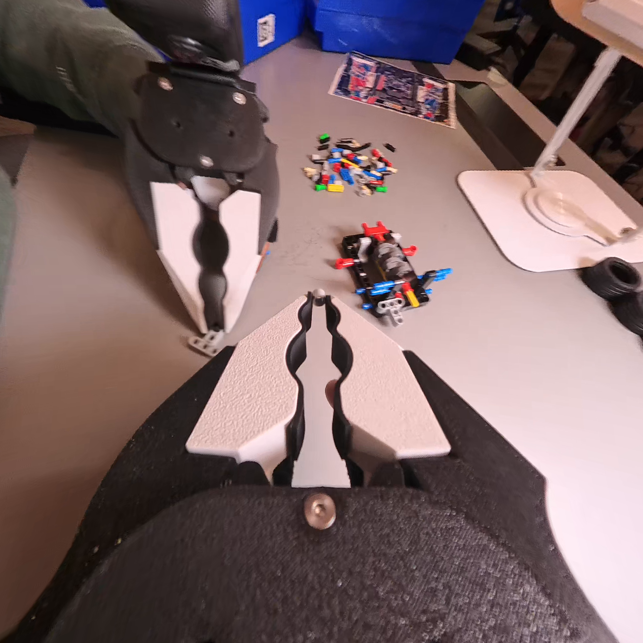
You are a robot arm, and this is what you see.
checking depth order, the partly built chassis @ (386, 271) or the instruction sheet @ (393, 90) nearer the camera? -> The partly built chassis is in front.
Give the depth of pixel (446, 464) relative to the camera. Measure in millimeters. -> It's about 61mm away.
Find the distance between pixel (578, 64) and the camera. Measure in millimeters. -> Approximately 1397mm.
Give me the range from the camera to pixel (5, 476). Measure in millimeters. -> I'd estimate 154mm.
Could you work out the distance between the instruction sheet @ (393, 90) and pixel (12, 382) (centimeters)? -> About 60.0cm apart.
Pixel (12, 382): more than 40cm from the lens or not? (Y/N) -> N
